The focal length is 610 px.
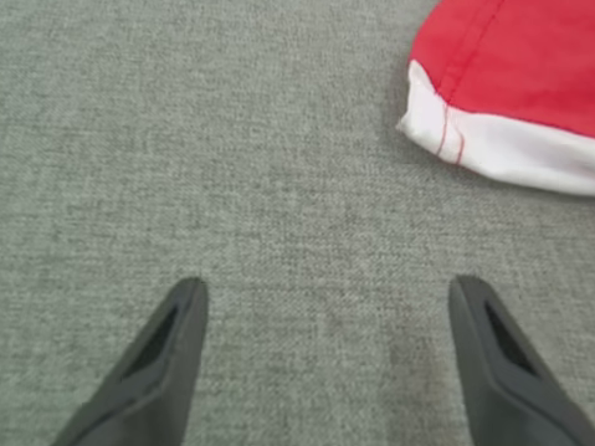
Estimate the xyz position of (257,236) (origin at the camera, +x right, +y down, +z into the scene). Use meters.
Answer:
(-0.008, 0.003, 0.128)

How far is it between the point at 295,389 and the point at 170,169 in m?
0.06

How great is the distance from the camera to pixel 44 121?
0.14m

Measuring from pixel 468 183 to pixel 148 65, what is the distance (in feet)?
0.29

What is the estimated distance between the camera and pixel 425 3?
212 mm

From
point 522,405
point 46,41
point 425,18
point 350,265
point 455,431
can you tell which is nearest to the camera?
point 522,405

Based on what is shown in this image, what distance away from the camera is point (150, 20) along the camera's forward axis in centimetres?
17.7

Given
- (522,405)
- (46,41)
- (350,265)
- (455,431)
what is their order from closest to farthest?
(522,405) → (455,431) → (350,265) → (46,41)

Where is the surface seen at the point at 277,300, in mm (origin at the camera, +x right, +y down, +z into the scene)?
(-4, 15, 119)

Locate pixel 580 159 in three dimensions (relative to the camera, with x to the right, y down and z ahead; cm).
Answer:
(6.9, -1.5, 14.5)

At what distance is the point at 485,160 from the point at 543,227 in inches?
0.84

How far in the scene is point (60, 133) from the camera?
141 mm

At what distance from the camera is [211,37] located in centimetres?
17.5

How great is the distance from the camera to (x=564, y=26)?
0.20m

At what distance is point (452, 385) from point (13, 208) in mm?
95

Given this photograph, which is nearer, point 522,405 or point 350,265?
point 522,405

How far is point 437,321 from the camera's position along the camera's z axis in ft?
0.40

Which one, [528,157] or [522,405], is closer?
[522,405]

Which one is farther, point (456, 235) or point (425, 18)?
point (425, 18)

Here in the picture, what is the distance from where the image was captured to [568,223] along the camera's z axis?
144mm

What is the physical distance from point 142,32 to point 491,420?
14.1 centimetres

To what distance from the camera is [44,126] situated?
14.1 cm

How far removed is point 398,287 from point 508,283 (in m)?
0.03
